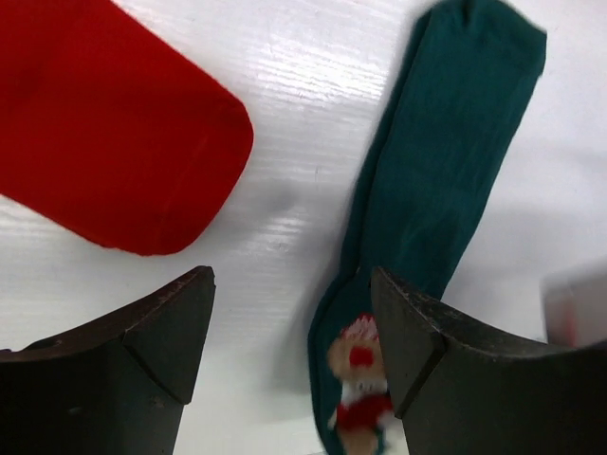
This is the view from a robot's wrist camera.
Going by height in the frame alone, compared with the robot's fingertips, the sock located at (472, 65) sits higher.
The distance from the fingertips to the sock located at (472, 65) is 5.7 in.
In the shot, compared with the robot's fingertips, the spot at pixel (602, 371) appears lower.
